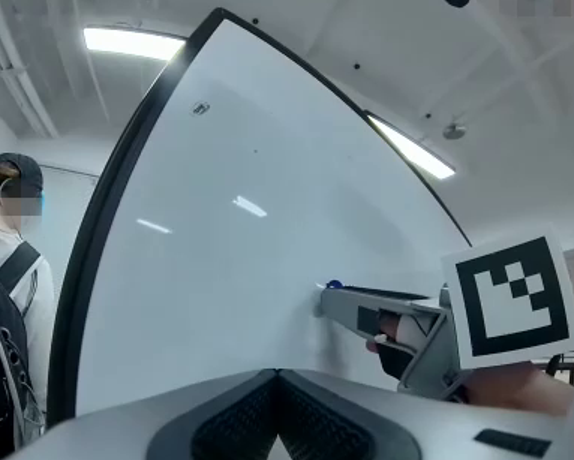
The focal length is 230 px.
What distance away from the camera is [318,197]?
27.6 cm

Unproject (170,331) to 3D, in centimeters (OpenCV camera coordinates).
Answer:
(-8.7, 7.4, 14.5)

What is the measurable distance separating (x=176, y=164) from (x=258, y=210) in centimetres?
8.6

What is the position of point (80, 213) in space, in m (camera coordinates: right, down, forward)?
(-2.047, -0.223, 1.793)

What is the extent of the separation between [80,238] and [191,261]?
3.27 inches

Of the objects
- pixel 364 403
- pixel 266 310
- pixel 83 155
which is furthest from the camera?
pixel 83 155

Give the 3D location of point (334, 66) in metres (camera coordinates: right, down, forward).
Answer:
(0.470, -1.628, 2.010)

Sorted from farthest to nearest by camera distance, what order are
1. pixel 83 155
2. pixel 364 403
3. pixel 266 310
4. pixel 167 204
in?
1. pixel 83 155
2. pixel 266 310
3. pixel 167 204
4. pixel 364 403

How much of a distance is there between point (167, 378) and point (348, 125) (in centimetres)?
41.6

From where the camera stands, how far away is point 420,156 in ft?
6.15

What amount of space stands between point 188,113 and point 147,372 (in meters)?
0.23

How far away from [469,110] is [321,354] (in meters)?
2.92

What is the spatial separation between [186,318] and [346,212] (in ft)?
0.78

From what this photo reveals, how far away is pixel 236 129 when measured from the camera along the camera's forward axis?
0.742ft

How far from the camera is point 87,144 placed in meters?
1.91

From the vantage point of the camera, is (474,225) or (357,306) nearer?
(357,306)

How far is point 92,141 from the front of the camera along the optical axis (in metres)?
1.94

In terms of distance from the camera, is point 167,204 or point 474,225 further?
point 474,225

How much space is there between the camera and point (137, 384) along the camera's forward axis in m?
0.12

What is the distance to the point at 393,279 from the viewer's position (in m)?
0.34

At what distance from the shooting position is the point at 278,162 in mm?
250

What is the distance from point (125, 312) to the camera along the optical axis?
0.428ft

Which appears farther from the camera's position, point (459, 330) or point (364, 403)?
point (459, 330)
